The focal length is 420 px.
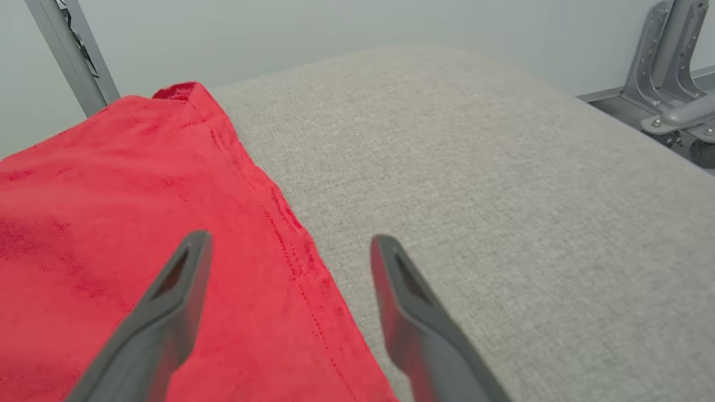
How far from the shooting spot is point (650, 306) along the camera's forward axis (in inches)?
6.99

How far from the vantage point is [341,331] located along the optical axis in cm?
16.0

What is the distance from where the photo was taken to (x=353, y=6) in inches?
25.91

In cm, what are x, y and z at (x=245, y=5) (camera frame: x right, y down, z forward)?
(-16.4, -28.9, 60.2)

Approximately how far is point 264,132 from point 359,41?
45.4 cm

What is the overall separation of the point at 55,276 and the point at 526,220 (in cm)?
23.3

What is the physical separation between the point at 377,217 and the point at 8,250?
196mm

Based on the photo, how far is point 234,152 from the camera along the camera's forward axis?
0.259 meters

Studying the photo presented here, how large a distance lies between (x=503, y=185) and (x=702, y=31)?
0.865m

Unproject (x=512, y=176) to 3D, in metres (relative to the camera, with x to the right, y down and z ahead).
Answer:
(0.084, -0.013, 0.243)

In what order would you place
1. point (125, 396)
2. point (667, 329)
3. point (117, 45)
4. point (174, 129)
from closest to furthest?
point (125, 396), point (667, 329), point (174, 129), point (117, 45)

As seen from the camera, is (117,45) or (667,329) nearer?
(667,329)

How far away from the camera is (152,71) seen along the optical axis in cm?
60.6

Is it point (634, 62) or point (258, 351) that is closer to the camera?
point (258, 351)

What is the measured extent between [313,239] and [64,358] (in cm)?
11.9

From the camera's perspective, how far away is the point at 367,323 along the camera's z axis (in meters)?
0.169

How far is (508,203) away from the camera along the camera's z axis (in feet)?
0.739

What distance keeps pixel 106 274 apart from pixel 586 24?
86.0cm

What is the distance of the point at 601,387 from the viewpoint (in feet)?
0.501

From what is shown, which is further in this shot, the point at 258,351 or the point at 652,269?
the point at 652,269

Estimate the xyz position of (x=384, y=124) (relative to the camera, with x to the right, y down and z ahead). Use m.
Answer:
(0.018, -0.052, 0.291)

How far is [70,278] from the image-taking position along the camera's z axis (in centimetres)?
17.8

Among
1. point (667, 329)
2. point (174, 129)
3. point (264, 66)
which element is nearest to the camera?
point (667, 329)
